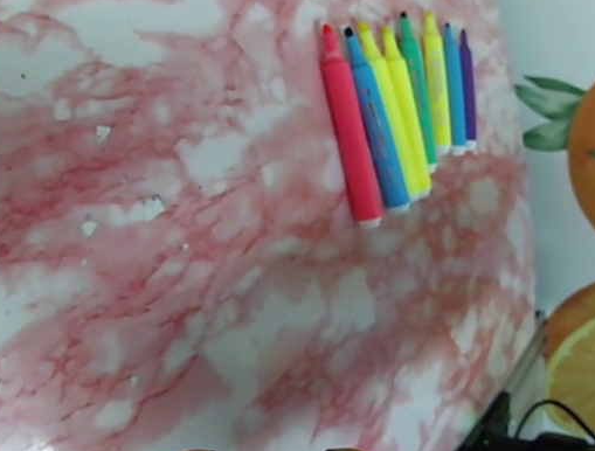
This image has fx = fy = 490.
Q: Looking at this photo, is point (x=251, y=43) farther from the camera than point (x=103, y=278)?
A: Yes.
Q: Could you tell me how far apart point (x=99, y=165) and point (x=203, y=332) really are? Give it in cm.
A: 8.6 centimetres.
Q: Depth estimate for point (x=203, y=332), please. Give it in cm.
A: 21.6 centimetres.
